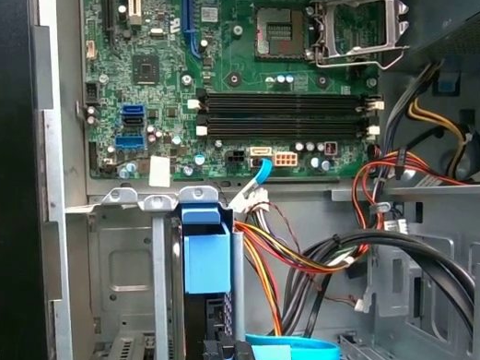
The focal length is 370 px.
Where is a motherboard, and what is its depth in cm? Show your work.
Pixel: (206, 83)
Edge pixels: (85, 87), (377, 87)
Size in pixels = 377 - 85 = 292 px
Actual size ≈ 24.9 cm
Depth = focal length × actual size / size in pixels = 370 × 24.9 / 292 = 31.6 cm
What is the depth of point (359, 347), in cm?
32.5
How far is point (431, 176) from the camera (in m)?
0.284
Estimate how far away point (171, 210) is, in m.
0.165
